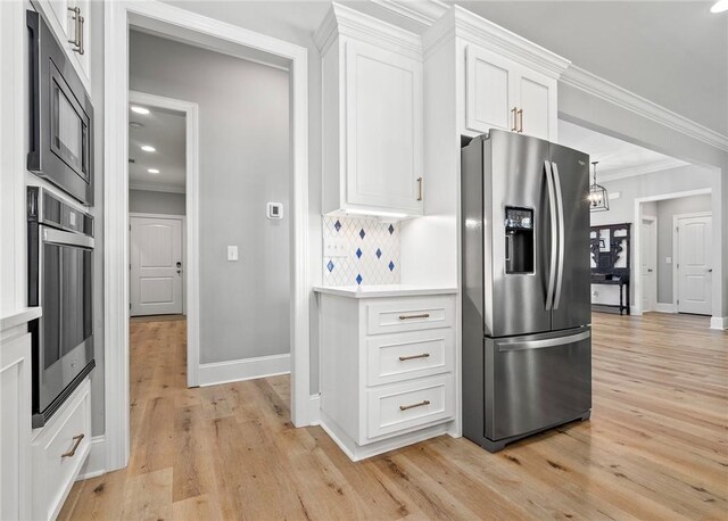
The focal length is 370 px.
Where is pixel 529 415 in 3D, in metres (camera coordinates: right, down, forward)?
(0.90, 0.85, 2.03)

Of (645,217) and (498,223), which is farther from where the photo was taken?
(645,217)

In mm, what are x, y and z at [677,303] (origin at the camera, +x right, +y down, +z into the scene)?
(6509, 886, 7727)

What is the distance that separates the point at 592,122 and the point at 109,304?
4.23 metres

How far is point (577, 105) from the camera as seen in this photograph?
11.6 ft

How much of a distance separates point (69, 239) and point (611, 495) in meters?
2.37

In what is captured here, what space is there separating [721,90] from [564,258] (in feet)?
12.1

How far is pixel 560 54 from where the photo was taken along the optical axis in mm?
3236

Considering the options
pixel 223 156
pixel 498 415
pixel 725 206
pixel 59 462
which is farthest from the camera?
pixel 725 206

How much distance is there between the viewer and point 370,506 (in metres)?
1.48

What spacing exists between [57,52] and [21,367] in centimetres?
104

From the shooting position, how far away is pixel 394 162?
7.49 feet

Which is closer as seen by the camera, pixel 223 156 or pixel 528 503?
pixel 528 503

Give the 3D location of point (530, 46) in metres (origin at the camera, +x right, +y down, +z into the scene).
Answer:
(1.05, -1.35, 2.34)

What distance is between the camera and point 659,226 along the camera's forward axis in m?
8.08

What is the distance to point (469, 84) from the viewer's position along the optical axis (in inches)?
84.4

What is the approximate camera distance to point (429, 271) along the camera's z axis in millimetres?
2332

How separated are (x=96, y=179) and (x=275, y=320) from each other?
6.38 ft

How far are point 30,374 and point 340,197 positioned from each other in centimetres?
151

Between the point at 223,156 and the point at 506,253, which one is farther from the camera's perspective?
the point at 223,156

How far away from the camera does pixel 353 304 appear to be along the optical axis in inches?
74.2

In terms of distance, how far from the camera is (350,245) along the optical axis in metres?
2.46

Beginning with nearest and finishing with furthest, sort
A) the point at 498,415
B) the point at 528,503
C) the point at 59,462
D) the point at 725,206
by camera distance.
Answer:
the point at 59,462
the point at 528,503
the point at 498,415
the point at 725,206
